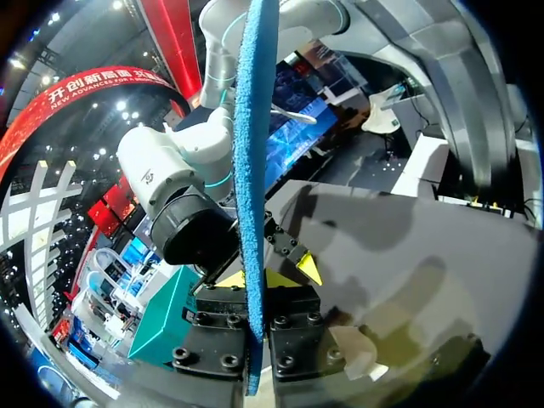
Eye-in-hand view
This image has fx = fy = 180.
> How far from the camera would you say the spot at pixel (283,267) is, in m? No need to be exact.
0.45m
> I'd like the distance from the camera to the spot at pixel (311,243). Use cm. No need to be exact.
44cm
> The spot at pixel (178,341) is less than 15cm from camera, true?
nope
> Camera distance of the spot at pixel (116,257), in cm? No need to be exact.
388cm
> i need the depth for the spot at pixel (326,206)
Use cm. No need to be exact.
51cm
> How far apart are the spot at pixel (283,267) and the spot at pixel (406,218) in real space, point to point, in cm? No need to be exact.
32cm
